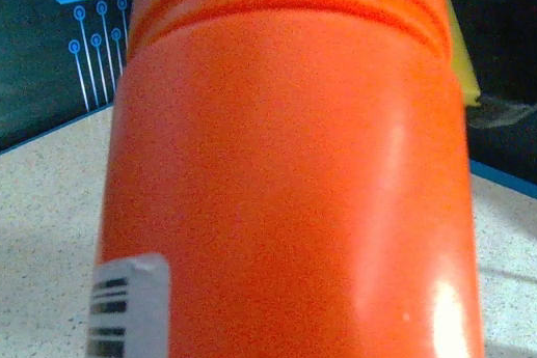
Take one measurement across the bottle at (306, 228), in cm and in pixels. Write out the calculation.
Actual span ≈ 5.2 cm
Opposite edges: (102, 228), (472, 228)
Span in pixels = 472 - 102 = 370 px
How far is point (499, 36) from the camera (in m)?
0.147
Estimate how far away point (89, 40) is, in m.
0.558
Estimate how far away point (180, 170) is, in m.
0.050
